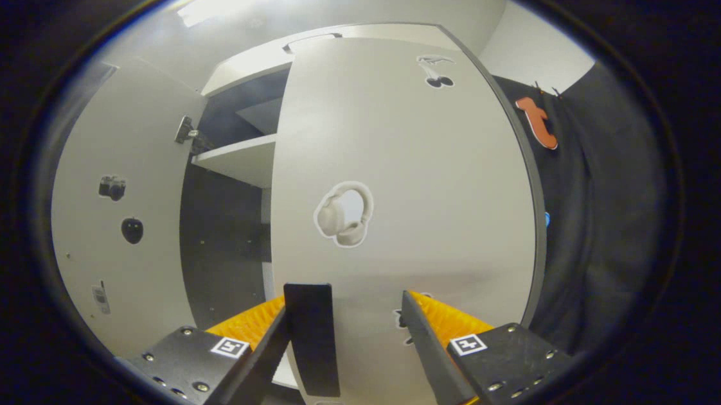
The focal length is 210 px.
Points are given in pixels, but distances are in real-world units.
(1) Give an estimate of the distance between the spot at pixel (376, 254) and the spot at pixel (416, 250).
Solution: It's about 3.1 cm.
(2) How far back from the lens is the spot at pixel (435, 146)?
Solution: The camera is 17.2 cm from the spot at pixel (435, 146).
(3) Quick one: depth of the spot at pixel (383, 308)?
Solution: 14.5 cm.
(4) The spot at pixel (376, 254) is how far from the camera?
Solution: I'd say 15.5 cm.
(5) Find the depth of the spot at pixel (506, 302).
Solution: About 13.8 cm.
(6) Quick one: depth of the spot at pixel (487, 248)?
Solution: I'd estimate 15.1 cm.
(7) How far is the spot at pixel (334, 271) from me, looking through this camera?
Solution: I'd estimate 15.3 cm.
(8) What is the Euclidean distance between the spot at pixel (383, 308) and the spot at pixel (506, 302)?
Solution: Roughly 12.2 cm.
